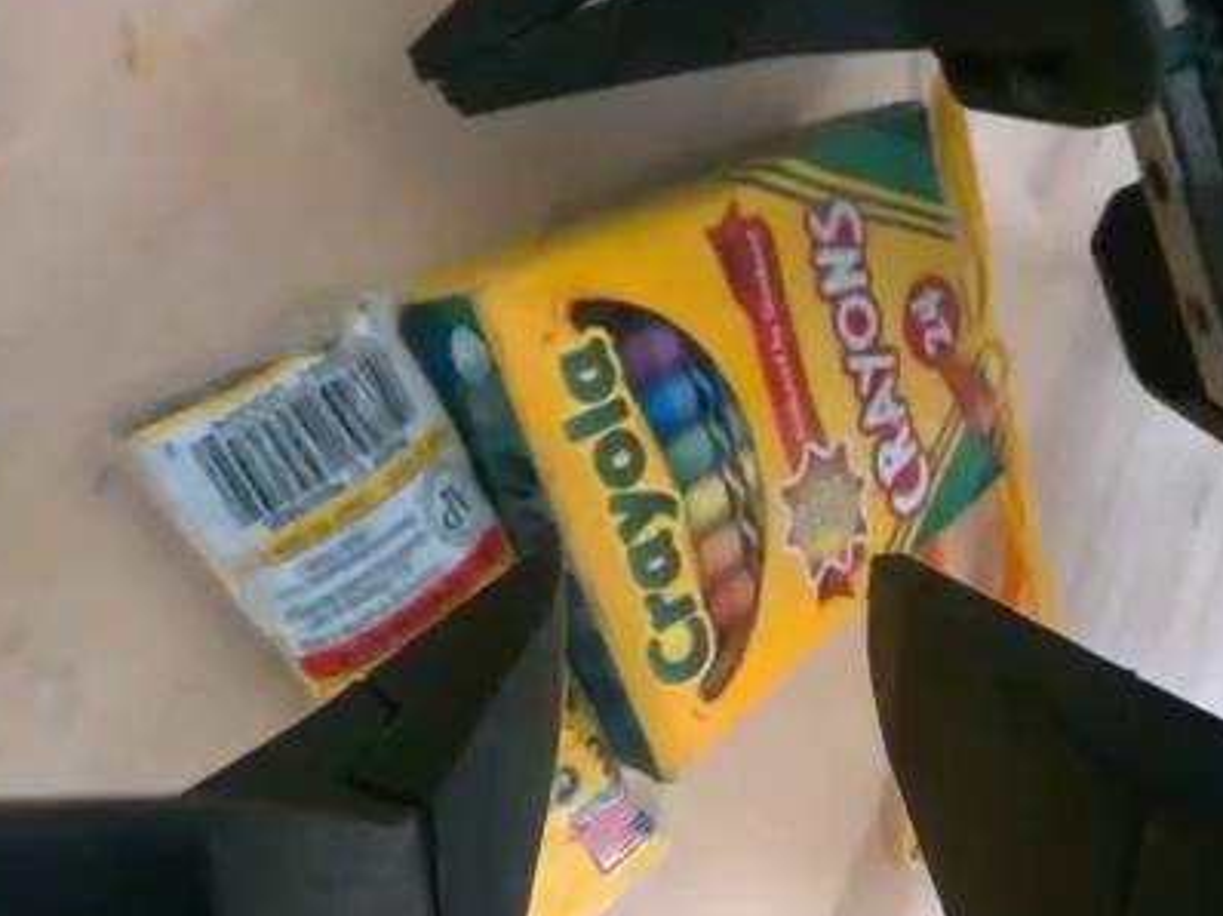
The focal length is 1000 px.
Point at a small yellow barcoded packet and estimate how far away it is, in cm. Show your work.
Location: (321, 514)
Edges: (215, 572), (458, 440)
Apparent span = √((458 - 215)² + (572 - 440)²) = 277 px
Physical span ≈ 3.3 cm
Depth = focal length × physical span / apparent span = 1000 × 3.3 / 277 = 11.9 cm
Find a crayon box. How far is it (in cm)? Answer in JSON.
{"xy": [739, 447], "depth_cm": 14.1}
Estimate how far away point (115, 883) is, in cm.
3.6
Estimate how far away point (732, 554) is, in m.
0.14
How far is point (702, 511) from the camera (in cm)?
13.7
